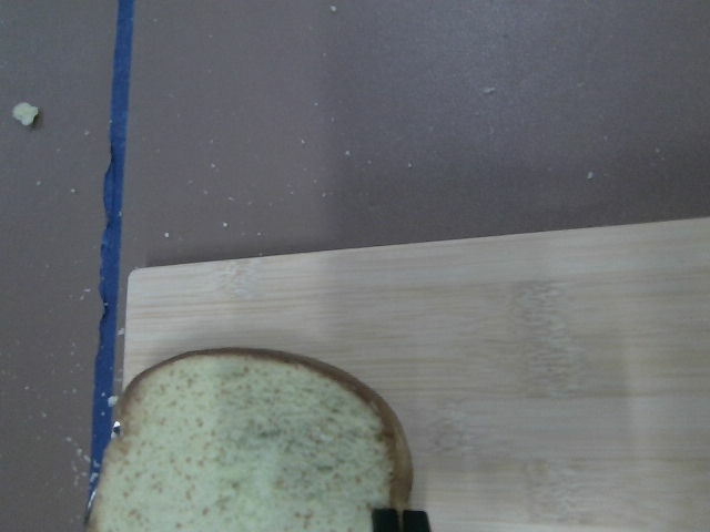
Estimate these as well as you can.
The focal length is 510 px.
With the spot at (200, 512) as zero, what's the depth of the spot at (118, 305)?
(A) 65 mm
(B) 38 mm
A
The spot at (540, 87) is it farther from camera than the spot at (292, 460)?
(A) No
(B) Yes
B
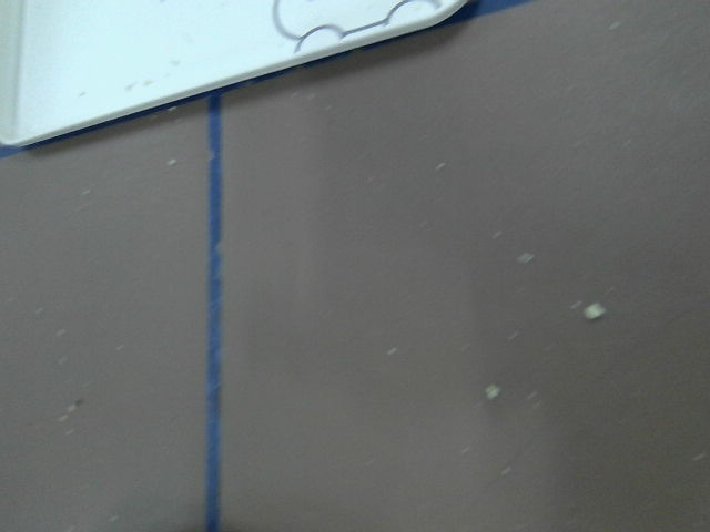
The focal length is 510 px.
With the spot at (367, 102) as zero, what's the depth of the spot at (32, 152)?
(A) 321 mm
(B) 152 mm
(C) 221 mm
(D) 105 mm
D
